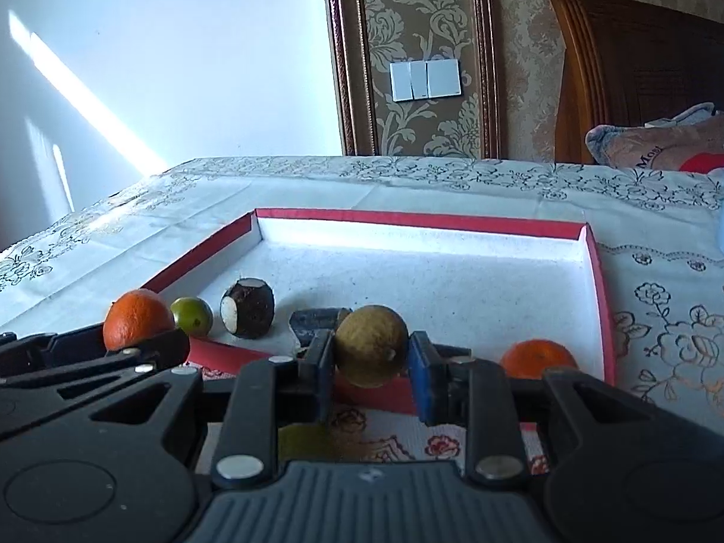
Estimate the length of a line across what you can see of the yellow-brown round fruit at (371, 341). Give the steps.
Real size ≈ 2.7 cm
Edge pixels: (371, 305), (371, 387)
Apparent size = 387 - 305 = 82 px
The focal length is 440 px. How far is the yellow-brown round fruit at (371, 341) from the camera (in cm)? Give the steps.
Depth = focal length × real size / apparent size = 440 × 2.7 / 82 = 14.5 cm
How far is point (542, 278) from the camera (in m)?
0.325
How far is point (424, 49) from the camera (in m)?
0.974
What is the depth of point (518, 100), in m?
1.150
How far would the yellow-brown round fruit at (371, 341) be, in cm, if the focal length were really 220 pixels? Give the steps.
Depth = focal length × real size / apparent size = 220 × 2.7 / 82 = 7.2 cm
